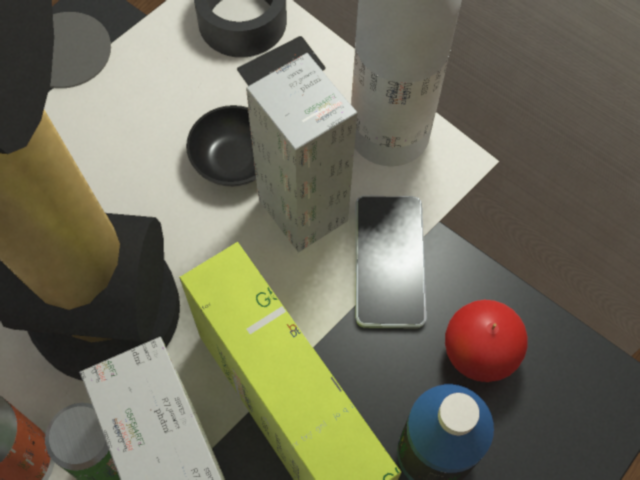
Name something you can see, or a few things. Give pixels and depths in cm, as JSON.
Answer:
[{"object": "coaster", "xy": [78, 49], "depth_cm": 101.8}, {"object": "box", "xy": [302, 150], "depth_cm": 74.3}]

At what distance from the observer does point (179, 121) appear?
3.232 feet

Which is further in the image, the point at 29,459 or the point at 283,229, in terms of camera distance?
the point at 283,229

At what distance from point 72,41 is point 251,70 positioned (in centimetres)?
20.5

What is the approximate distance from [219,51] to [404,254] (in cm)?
31.8

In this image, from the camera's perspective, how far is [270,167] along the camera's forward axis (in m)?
0.83

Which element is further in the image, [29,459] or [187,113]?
[187,113]

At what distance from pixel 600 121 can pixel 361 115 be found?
1.502ft

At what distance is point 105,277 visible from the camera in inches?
28.99

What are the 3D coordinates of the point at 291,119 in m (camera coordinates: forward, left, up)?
(0.745, 0.023, 0.099)

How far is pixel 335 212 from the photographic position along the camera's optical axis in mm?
896

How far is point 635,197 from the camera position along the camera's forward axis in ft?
4.23

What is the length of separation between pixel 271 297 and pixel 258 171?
18.3cm

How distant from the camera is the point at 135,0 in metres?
2.14

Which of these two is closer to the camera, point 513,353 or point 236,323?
point 236,323

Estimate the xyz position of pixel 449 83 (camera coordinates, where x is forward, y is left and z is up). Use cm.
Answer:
(138.6, -19.7, 23.8)

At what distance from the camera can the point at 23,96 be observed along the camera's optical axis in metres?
0.46

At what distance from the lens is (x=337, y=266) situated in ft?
3.01
